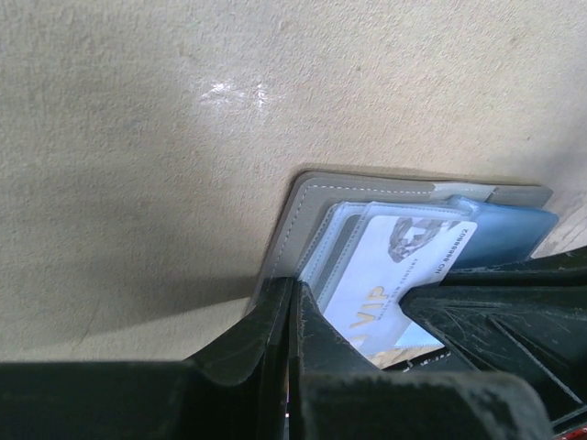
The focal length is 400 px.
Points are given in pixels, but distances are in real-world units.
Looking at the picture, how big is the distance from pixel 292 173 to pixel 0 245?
7.5cm

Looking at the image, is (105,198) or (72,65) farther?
(105,198)

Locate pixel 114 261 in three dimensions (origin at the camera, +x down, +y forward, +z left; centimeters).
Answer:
(1.2, 11.2, 5.0)

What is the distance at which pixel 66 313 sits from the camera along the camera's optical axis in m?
0.115

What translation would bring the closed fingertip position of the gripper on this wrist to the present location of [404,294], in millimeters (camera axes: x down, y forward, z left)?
(9, 31, -52)

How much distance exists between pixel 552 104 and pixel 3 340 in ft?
0.698

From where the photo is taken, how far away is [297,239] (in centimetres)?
13.6

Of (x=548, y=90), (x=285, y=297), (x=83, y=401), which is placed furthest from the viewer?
(x=548, y=90)

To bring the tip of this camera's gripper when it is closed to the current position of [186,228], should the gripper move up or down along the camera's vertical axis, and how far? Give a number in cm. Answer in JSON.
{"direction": "up", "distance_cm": 2.3}

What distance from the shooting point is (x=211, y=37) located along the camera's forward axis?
0.283ft

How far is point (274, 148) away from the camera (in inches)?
4.40

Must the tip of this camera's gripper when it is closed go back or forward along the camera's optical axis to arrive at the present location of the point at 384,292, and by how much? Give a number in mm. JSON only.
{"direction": "forward", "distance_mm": 24}

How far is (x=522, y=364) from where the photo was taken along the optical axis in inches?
6.52

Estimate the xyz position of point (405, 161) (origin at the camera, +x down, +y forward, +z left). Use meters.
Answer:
(-0.021, 0.140, -0.041)

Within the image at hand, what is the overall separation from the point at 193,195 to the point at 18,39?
50 mm

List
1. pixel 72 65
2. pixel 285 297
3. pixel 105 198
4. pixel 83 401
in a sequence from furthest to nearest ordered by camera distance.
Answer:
pixel 285 297 > pixel 105 198 > pixel 72 65 > pixel 83 401

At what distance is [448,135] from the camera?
14.2 centimetres

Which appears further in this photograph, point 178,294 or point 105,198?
point 178,294

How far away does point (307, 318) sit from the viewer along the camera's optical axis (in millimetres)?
104

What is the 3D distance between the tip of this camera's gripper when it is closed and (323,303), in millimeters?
20

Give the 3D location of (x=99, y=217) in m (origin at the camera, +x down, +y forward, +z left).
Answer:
(-0.001, 0.101, 0.049)

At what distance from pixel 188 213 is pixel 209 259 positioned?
21 millimetres

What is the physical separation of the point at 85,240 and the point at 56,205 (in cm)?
1.3

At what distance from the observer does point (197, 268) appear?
0.127m

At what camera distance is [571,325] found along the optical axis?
0.154 metres
